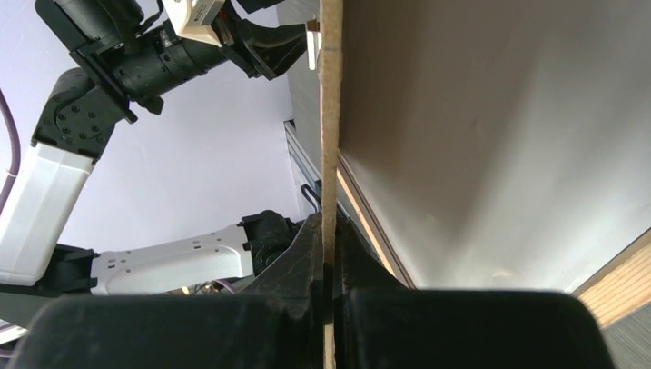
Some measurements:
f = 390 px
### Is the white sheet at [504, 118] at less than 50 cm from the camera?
yes

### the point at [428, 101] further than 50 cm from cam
no

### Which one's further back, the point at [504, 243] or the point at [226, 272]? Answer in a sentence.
Between the point at [504, 243] and the point at [226, 272], the one lying at greater depth is the point at [226, 272].

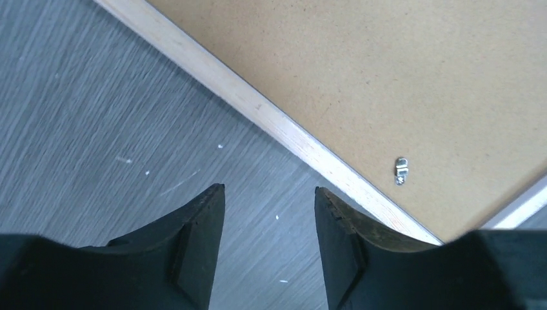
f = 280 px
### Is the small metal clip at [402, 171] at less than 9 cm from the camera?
no

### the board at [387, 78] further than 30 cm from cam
no

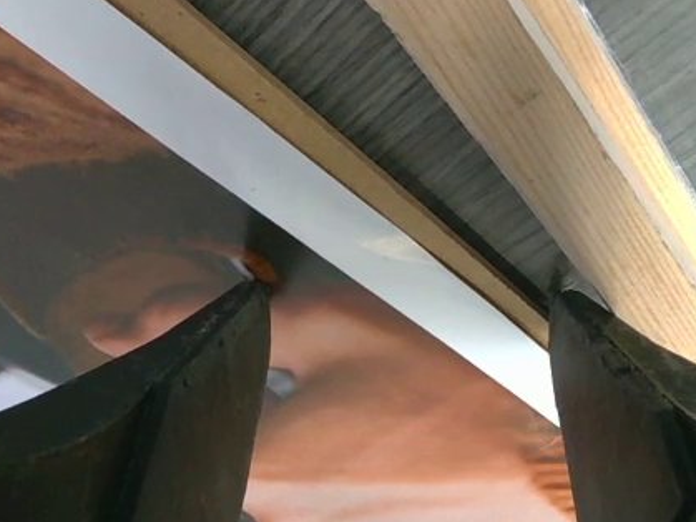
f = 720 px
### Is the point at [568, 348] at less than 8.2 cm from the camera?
no

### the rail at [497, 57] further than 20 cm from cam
no

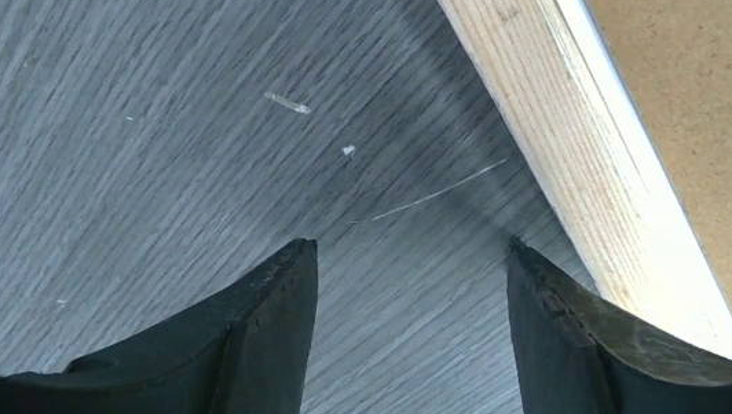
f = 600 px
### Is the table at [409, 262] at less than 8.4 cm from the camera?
no

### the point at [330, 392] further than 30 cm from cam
no

